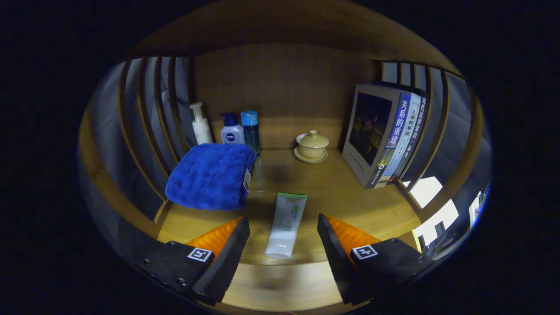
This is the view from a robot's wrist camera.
**Please estimate how far the spot at pixel x=379, y=98 lies from the spot at pixel x=281, y=247. Answer in centimeters. Roughly is fine.**
35 centimeters

**Find the white-and-blue lotion bottle. Give the pixel, then the depth in centimeters. Answer "can't see it" if you can't see it.**
x=231, y=130, 34 centimeters

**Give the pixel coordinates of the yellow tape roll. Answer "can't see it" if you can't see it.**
can't see it

**Are the camera and the folded blue towel less than 43 centimeters apart? Return a boolean. Answer "can't see it" if you can't see it.**
True

**Report the point-to-point distance between the saucer near x=316, y=160 and the spot at pixel x=272, y=263. Answer in centimeters. Roughly is fine. Answer "can't see it" if you can't see it.**
29 centimeters

